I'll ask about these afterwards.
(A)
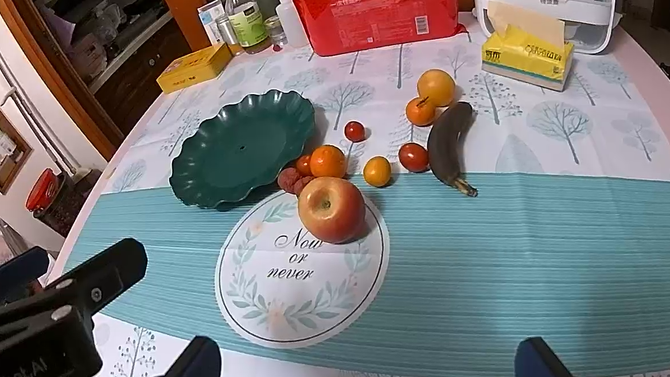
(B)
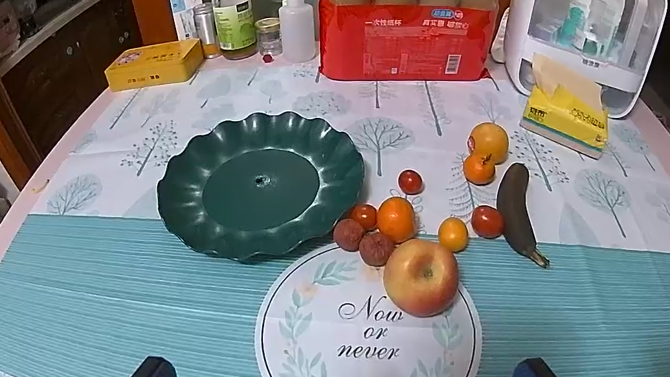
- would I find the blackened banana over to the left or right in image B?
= right
